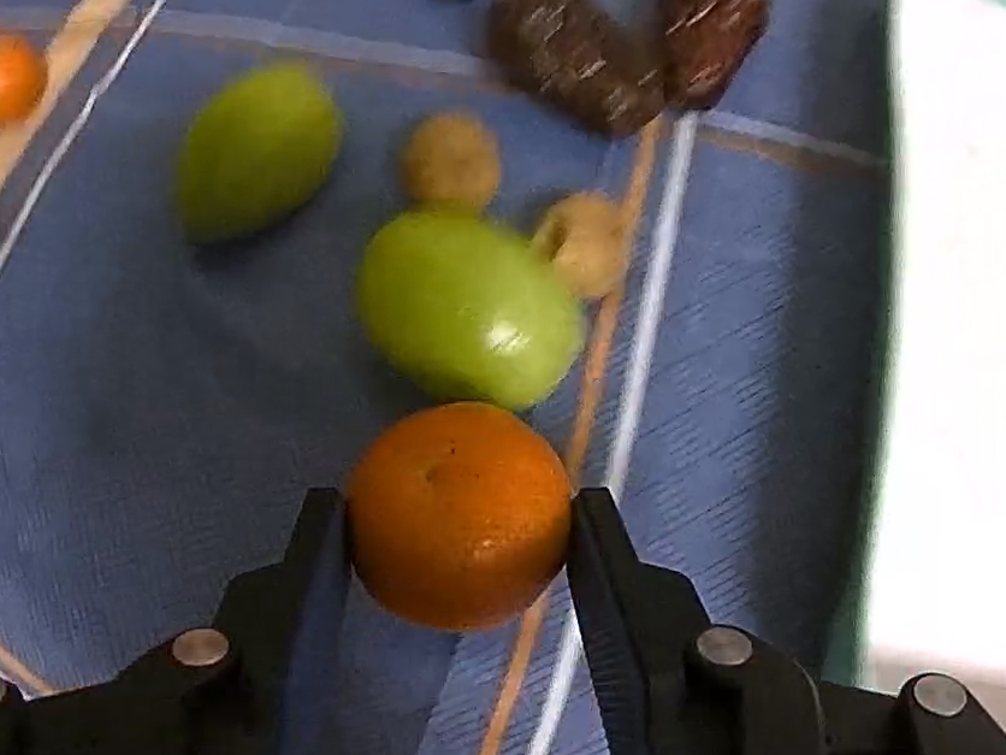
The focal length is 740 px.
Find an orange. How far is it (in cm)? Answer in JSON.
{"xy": [457, 500], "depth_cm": 10.8}
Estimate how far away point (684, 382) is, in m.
0.165
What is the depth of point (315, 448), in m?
0.169
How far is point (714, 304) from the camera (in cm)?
17.3
